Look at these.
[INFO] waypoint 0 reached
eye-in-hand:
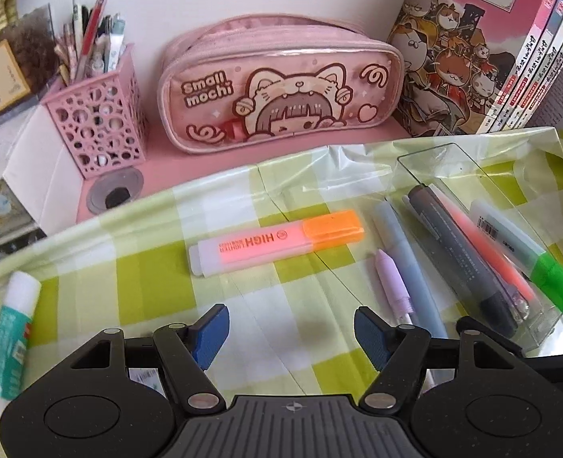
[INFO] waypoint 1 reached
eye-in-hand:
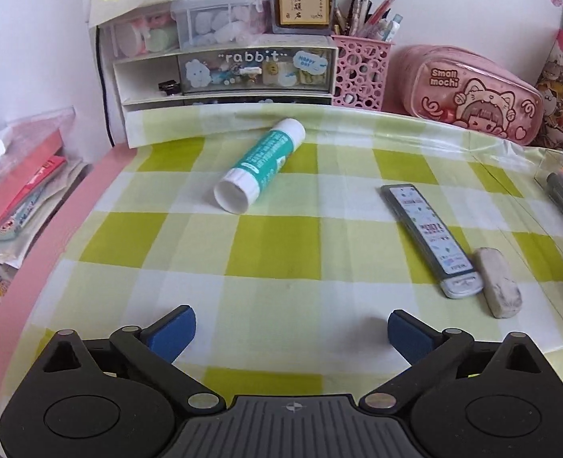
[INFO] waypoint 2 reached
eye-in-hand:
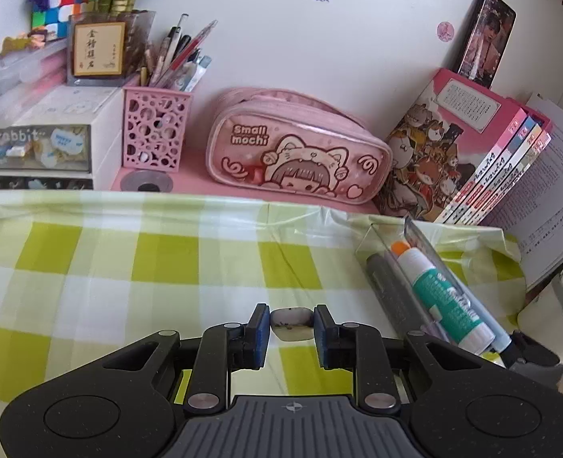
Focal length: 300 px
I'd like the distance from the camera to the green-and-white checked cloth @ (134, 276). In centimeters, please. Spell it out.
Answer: Twenty-two centimetres.
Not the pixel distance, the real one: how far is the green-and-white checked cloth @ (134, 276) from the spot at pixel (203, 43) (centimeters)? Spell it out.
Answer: Twenty-seven centimetres.
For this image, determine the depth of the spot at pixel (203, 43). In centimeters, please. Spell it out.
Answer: Twenty-nine centimetres.
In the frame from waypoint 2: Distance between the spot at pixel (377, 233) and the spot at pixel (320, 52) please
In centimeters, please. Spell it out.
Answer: Twenty-three centimetres.
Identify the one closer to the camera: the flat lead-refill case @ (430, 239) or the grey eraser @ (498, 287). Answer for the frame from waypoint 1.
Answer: The grey eraser.
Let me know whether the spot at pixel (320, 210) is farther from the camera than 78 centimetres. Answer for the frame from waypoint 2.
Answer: No.
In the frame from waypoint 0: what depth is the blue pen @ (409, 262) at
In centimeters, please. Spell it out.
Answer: Nineteen centimetres.
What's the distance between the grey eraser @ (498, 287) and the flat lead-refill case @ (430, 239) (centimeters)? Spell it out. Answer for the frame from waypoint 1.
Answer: Six centimetres.
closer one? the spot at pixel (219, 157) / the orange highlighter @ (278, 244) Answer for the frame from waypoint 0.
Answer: The orange highlighter @ (278, 244).
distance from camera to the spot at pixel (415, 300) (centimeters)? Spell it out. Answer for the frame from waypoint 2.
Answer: Twenty-four centimetres.
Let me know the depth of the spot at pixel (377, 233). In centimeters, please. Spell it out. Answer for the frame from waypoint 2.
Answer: Thirty-three centimetres.
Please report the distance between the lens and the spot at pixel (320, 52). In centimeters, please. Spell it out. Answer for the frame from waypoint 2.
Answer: Thirty-two centimetres.
